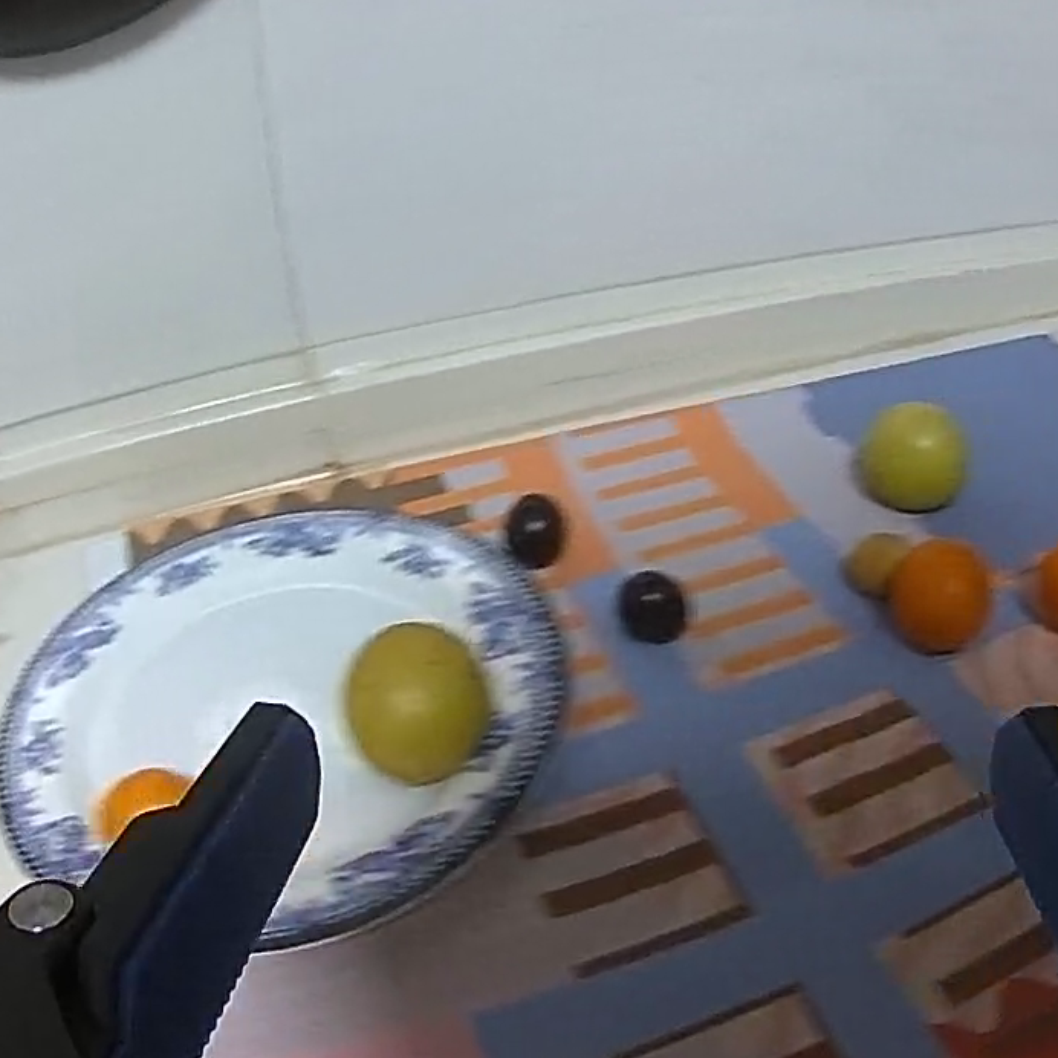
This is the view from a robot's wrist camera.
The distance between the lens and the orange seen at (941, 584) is 0.320 m.
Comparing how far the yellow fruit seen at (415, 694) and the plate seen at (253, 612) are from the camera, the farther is the plate.
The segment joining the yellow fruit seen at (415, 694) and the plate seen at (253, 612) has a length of 0.126 m.
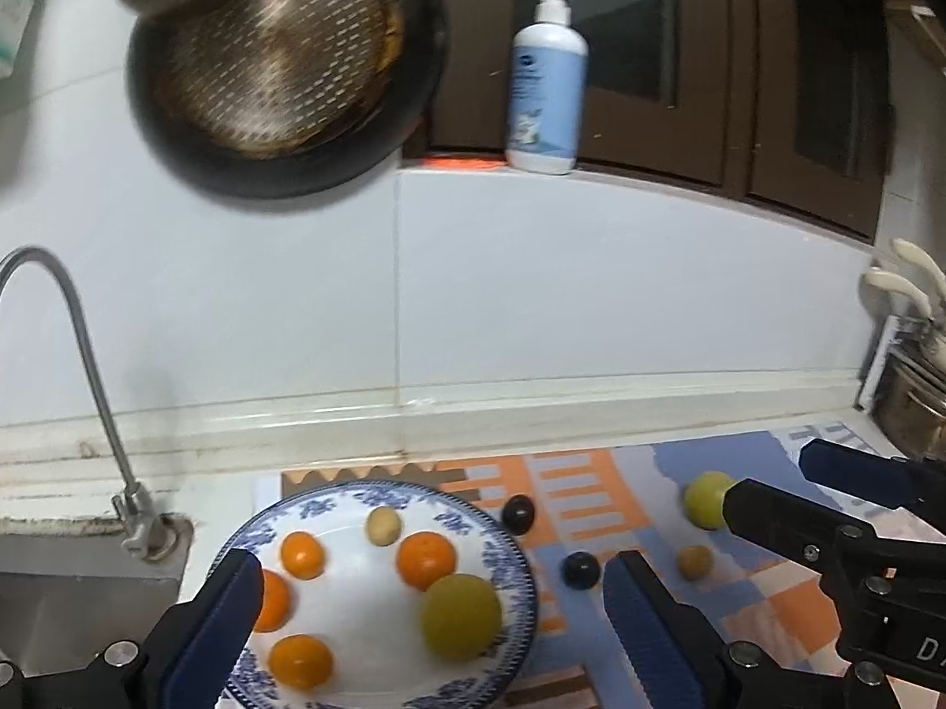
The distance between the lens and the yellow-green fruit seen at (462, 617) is 0.248 m.
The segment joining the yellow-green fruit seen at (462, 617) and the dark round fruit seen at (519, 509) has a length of 0.121 m.
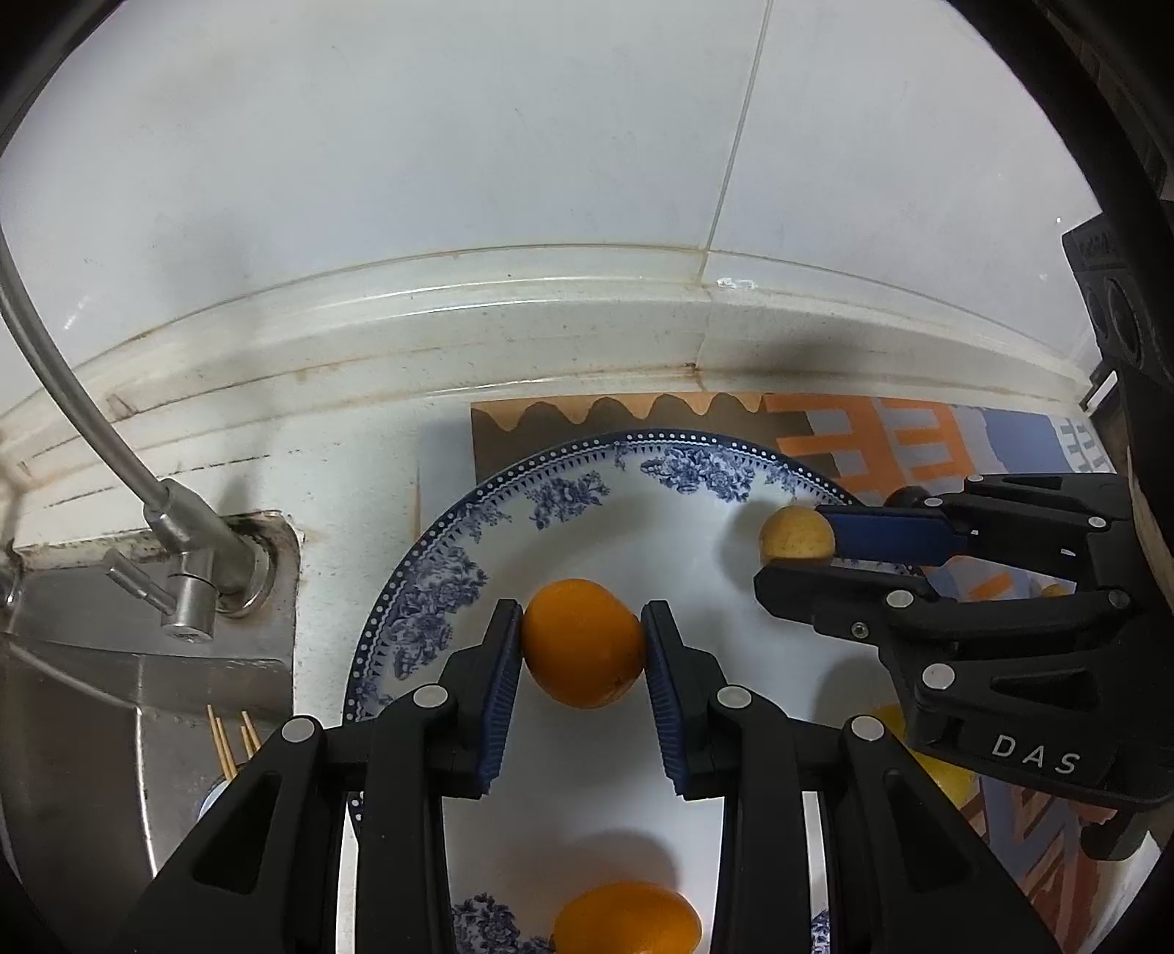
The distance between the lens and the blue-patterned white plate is 0.159 m.
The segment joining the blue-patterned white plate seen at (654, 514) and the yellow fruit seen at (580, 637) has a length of 0.068 m.
